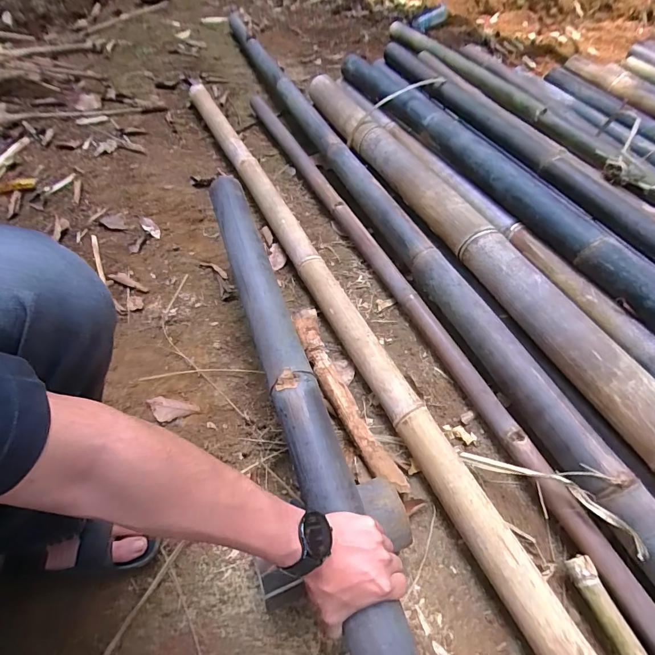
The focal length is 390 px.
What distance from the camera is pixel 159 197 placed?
1086mm

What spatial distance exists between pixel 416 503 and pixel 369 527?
224mm

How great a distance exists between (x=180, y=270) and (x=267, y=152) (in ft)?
2.107

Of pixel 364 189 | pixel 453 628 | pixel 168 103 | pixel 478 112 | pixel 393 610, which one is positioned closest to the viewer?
pixel 393 610

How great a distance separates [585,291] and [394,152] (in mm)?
584

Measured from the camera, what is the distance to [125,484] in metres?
0.284

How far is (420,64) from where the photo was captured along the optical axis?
1278 millimetres

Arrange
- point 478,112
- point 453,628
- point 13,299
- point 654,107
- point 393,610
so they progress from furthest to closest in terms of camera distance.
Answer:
point 654,107, point 478,112, point 453,628, point 393,610, point 13,299

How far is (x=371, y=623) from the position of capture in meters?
0.403

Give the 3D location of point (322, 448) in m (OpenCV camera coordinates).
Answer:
(-0.006, 0.157, 0.509)

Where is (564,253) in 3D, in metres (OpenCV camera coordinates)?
(0.490, -0.153, 0.812)

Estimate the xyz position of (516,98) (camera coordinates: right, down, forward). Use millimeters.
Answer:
(562, -679, 1166)

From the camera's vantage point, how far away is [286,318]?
2.085 feet

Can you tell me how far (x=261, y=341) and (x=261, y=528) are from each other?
296mm

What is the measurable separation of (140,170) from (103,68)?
0.978 m

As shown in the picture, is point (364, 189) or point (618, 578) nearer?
point (618, 578)

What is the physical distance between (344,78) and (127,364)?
1.159m

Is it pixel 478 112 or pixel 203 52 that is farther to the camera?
pixel 203 52

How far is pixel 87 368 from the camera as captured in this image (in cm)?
32.1

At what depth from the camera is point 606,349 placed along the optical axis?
638 millimetres

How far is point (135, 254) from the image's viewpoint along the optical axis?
92.4cm

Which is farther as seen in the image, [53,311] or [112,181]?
[112,181]

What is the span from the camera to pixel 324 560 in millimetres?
394
